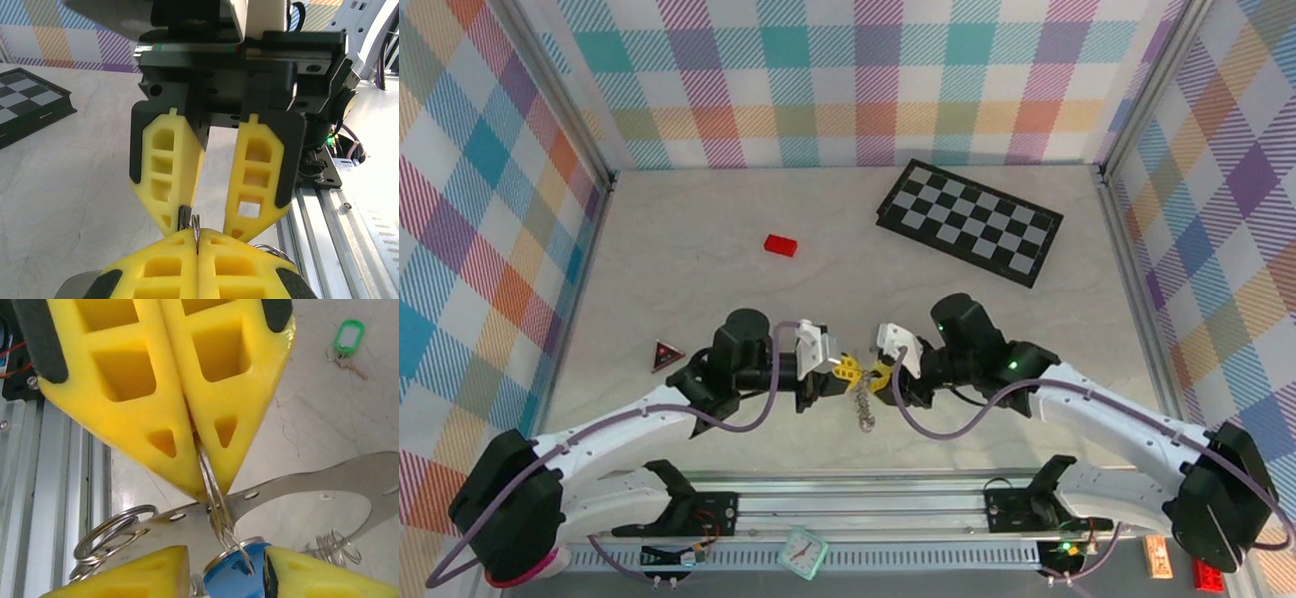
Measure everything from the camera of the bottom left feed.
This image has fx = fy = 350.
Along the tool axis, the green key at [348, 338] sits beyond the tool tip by 0.267 metres.
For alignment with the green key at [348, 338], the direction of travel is right.
